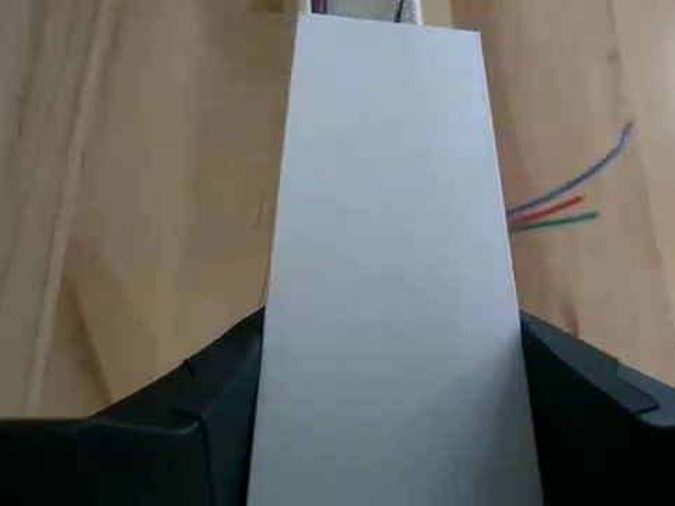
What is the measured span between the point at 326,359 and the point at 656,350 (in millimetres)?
189

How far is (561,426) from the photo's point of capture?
7.1cm

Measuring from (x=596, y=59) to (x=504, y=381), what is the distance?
0.231 metres

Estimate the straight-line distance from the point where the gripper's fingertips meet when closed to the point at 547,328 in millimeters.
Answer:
34

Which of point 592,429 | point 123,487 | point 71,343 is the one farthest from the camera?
point 71,343

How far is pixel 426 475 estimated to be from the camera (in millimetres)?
71

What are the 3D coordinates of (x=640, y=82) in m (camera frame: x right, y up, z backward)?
(0.162, 0.091, -0.232)

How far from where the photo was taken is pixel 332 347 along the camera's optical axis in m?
0.079

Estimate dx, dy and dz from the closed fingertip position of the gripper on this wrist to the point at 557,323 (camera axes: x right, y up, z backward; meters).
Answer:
(0.083, -0.014, -0.090)

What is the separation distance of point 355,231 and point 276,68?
173mm

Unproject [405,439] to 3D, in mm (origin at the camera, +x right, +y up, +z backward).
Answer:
(11, -30, -73)

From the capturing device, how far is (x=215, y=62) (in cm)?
23.3

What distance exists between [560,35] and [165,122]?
0.701ft

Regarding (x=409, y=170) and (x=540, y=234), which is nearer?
(x=409, y=170)

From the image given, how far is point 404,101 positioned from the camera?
10.2cm

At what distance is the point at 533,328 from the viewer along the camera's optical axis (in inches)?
3.38

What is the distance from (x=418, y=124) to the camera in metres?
0.099

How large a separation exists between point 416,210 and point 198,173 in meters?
0.152

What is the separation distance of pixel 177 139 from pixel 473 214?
17.2cm

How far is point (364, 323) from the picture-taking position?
0.081 metres

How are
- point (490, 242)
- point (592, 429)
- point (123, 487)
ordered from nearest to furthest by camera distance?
point (123, 487) → point (592, 429) → point (490, 242)

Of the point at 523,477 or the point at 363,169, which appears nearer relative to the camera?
the point at 523,477

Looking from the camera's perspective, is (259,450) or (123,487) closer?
(123,487)

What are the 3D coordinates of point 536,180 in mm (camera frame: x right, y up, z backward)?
(98, 36, -216)

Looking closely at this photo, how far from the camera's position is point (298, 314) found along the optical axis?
0.081 meters

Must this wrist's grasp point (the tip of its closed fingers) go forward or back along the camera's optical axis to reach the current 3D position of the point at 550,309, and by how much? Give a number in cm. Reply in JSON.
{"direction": "forward", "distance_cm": 9.1}

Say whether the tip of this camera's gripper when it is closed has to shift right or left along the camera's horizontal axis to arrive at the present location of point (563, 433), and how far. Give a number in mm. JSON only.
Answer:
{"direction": "right", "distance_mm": 21}
